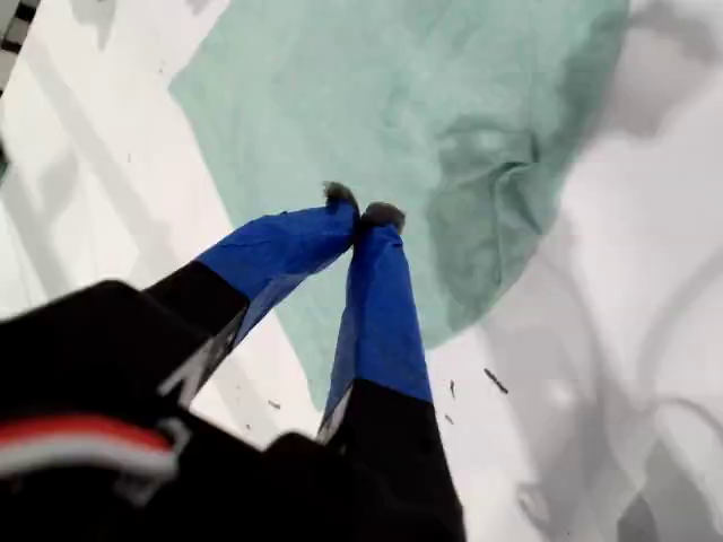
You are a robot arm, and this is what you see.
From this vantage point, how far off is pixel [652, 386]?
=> 0.275 metres
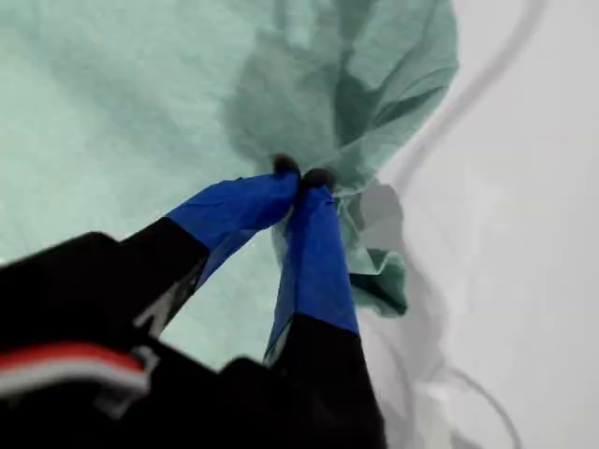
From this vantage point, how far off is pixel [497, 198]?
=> 0.259 metres
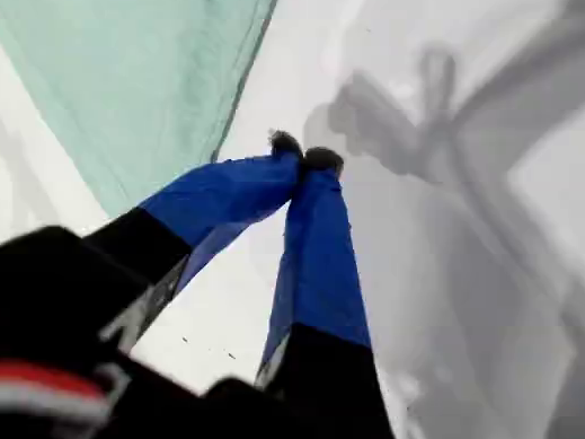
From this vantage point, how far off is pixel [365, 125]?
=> 0.194 metres
